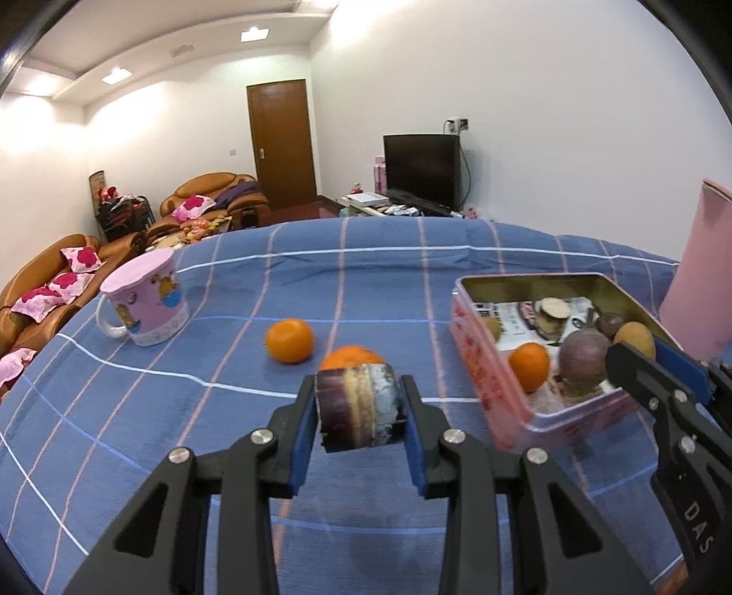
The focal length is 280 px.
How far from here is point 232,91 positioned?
279.7 cm

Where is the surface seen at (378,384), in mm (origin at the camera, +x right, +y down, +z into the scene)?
(7, 26, 98)

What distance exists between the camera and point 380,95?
189.2 centimetres

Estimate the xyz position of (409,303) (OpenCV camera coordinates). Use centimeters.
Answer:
(5.2, -0.9, 27.9)

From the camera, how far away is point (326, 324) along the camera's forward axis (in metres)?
0.266

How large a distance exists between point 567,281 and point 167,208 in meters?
4.020

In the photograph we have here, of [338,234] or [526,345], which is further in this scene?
[338,234]

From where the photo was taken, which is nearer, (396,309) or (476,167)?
(396,309)

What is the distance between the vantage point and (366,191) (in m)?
2.751

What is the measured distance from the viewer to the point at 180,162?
9.828 ft

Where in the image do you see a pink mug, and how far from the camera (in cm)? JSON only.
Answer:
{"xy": [147, 302], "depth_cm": 23.3}

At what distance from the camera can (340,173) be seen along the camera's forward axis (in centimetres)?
325.4

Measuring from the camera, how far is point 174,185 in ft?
10.210

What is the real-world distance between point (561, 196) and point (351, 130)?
245.7cm

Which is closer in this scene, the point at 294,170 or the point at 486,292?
the point at 486,292

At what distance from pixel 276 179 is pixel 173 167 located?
64.57 inches

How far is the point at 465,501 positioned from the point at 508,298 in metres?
0.241

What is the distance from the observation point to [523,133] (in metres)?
0.958

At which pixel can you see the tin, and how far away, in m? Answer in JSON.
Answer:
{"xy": [475, 330], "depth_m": 0.185}
